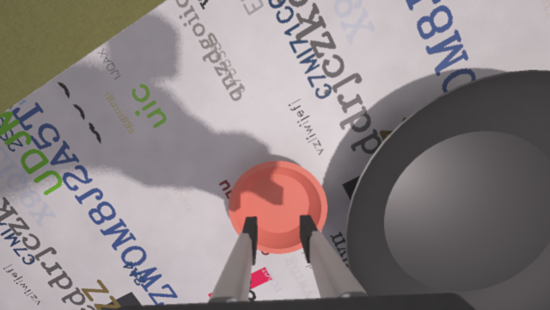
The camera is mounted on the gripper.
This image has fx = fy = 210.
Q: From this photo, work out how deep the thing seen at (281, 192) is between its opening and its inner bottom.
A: Approx. 10 mm.
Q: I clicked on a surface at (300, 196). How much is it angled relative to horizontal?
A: Approx. 0°.
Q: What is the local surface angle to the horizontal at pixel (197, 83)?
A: Approx. 0°.
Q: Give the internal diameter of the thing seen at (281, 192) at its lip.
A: Approx. 70 mm.
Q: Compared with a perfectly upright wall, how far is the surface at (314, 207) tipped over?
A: Approx. 44°.
